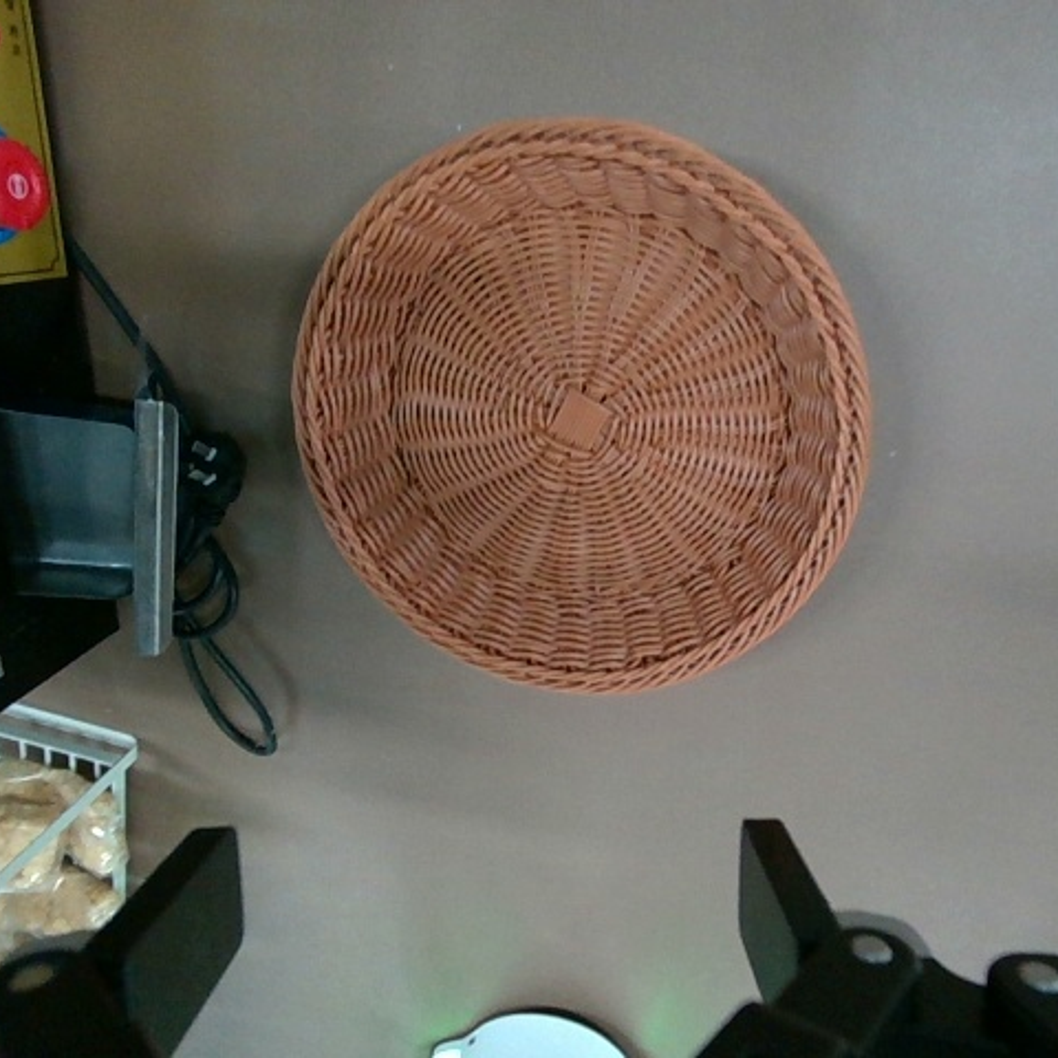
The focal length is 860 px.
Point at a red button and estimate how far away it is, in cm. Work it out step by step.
Position in the image: (1, 181)
Opposite edges: (2, 137), (2, 228)
Size in the image = 228 - 137 = 91 px
Actual size ~ 4.1 cm
Distance from the camera = focal length * actual size / size in the image = 860 * 4.1 / 91 = 38.7 cm
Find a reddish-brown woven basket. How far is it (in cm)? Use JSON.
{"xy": [578, 406], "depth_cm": 46.1}
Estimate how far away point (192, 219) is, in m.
0.47
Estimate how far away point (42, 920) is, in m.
0.63
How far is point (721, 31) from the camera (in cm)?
40.0
